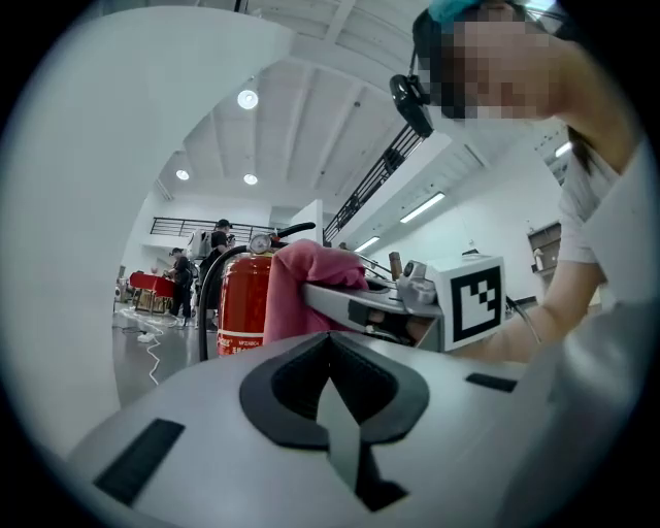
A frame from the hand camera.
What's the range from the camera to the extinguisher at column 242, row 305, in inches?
7.3 in
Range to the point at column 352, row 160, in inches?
227.7 in
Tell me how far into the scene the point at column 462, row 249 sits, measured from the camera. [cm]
255.9 cm
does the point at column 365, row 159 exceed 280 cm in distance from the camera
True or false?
true
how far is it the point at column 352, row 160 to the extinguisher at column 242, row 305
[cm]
712.3 cm
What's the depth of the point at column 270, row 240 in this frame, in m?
0.260 m
